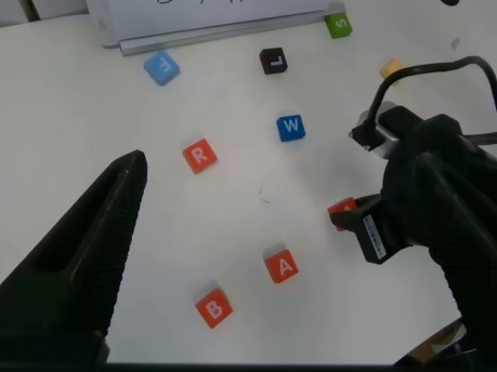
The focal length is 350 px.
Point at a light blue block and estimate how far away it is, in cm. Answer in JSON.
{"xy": [160, 66], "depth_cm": 41.2}
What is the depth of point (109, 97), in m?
0.40
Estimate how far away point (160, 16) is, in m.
0.40
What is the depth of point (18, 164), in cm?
36.1
